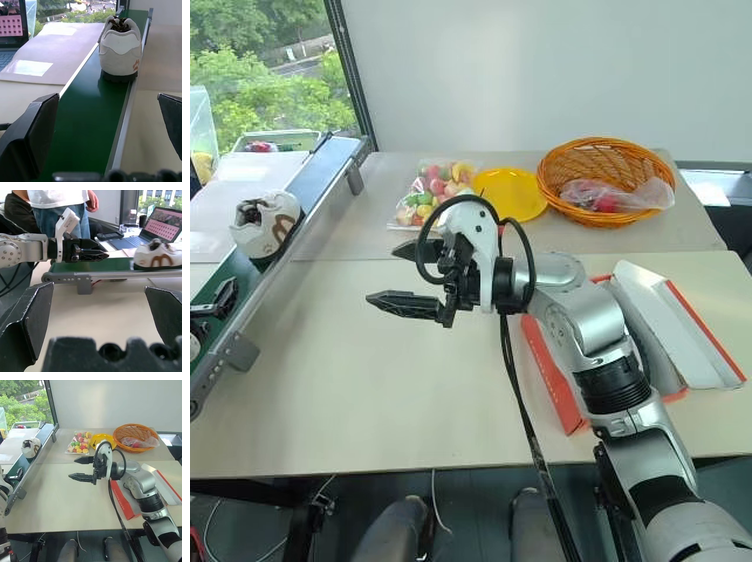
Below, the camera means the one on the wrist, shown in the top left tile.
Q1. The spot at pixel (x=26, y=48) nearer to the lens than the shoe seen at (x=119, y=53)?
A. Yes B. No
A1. B

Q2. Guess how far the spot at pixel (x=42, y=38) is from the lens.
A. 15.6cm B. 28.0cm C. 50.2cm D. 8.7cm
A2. C

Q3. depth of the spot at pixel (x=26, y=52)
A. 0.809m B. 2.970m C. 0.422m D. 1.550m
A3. C

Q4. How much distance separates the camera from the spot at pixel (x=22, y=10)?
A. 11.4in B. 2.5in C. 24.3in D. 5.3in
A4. C

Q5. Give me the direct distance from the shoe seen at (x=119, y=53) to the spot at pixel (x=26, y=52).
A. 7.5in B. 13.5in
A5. B

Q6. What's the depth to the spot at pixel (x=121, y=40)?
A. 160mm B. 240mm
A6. A

